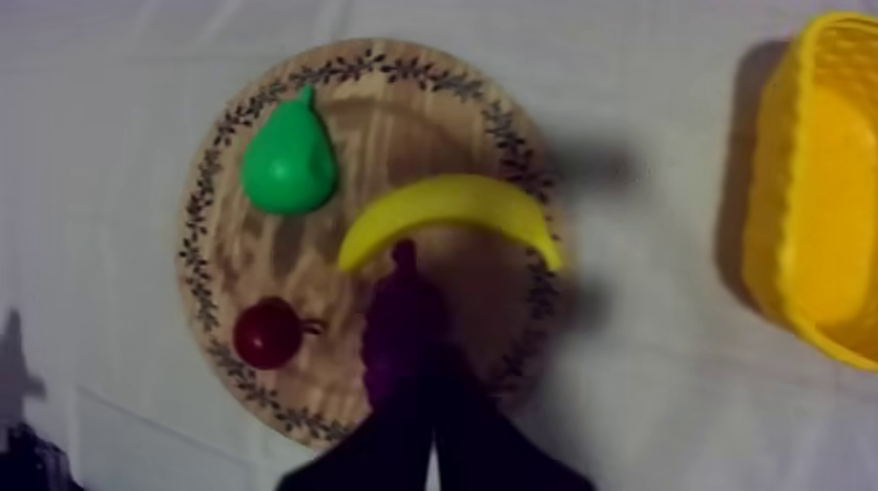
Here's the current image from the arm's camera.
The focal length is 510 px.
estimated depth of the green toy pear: 0.318 m
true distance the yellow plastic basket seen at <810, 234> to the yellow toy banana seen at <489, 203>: 0.252 m
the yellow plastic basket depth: 0.319 m
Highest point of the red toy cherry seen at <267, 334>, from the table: 0.046 m
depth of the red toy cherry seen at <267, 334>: 0.326 m
